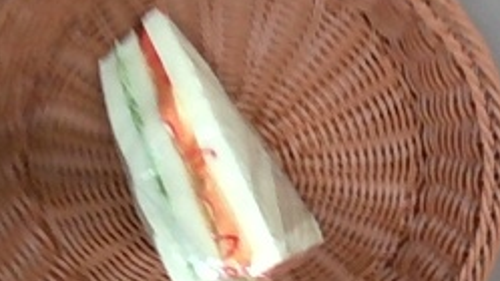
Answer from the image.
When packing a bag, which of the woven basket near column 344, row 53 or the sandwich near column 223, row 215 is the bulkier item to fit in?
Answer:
The woven basket.
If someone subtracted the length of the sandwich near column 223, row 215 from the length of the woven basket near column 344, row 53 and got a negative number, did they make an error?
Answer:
Yes.
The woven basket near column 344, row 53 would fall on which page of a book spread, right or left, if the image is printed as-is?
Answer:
Right.
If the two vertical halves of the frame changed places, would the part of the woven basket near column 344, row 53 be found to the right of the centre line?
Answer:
No.
